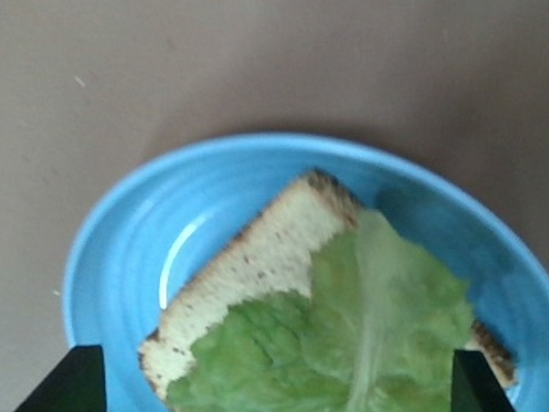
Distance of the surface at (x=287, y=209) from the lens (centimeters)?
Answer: The distance from the camera to the surface at (x=287, y=209) is 20.7 cm.
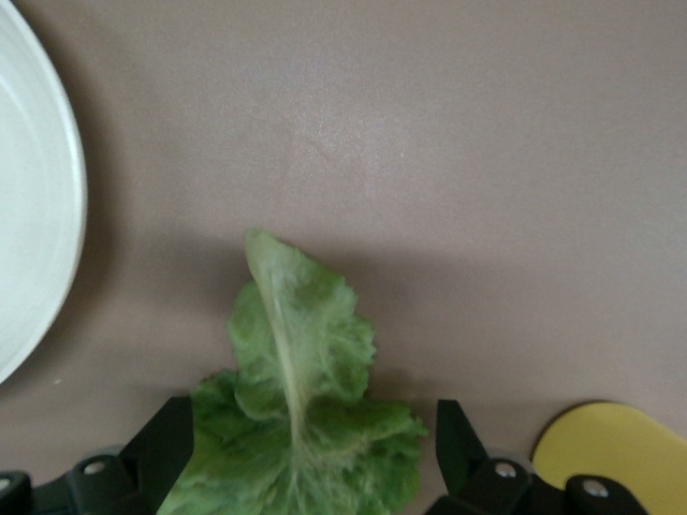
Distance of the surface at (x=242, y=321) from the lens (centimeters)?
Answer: The distance from the camera to the surface at (x=242, y=321) is 17.3 cm.
